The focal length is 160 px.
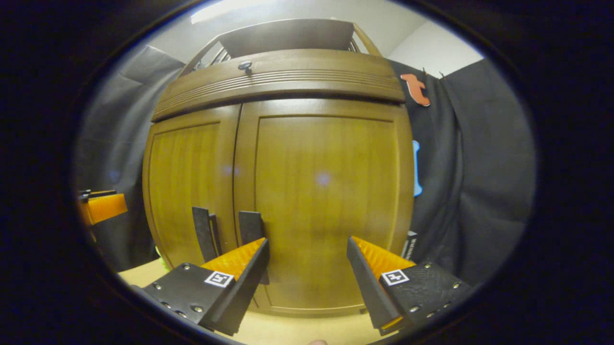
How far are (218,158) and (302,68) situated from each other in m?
0.223

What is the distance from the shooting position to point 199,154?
0.704ft

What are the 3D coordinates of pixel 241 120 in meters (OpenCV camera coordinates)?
(-0.107, -0.102, 0.214)

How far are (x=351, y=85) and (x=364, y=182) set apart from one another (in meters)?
0.180

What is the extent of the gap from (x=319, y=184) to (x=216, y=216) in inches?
6.96

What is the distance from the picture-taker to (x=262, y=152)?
21.5 cm

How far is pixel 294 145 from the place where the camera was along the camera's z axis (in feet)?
0.713

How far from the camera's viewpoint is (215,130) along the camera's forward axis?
216mm

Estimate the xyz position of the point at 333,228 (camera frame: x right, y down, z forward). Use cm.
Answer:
(3.8, 8.8, 21.5)

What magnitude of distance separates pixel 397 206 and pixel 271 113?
0.843ft

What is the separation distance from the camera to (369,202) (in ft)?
0.701

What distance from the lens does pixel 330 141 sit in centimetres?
21.7

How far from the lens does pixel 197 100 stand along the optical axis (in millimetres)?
208

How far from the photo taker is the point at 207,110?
220 millimetres

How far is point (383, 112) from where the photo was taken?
21.6 cm

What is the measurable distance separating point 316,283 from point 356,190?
203mm

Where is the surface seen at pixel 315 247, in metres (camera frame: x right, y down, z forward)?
(0.012, 0.125, 0.216)

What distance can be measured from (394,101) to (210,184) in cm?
35.4
